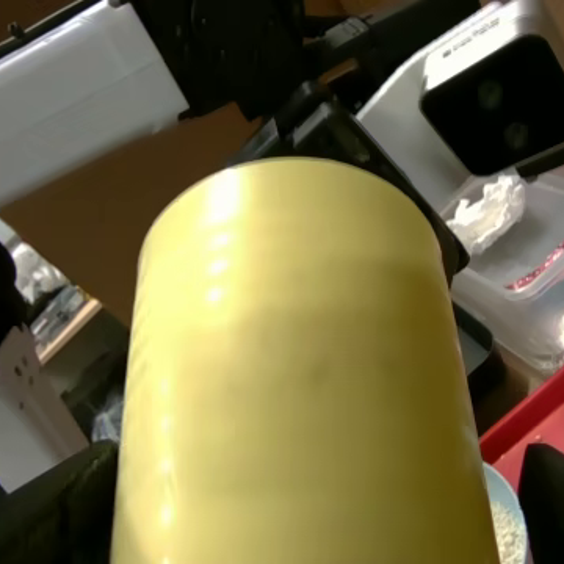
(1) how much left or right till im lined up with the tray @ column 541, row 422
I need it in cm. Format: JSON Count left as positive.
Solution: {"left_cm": -17.1}
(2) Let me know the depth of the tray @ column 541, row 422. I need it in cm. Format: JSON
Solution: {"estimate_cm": 40.0}
